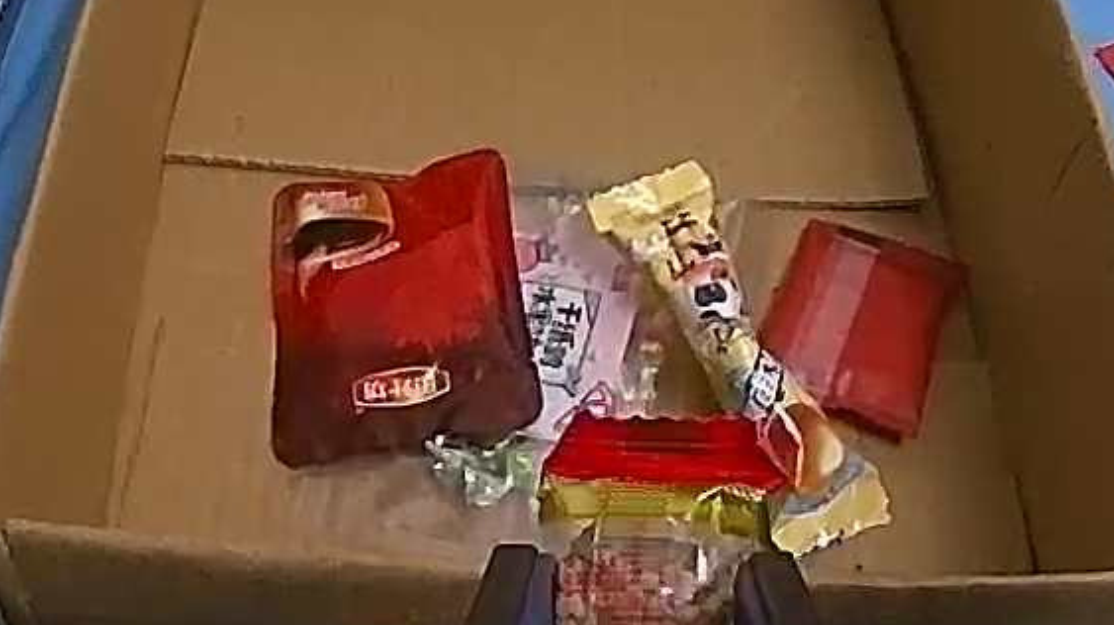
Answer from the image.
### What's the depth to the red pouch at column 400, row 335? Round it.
About 42 cm.

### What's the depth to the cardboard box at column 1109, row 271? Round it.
About 39 cm.

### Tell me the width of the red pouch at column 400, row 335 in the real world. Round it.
About 8 cm.

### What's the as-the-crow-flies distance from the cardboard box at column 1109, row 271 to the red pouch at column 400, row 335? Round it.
About 20 cm.

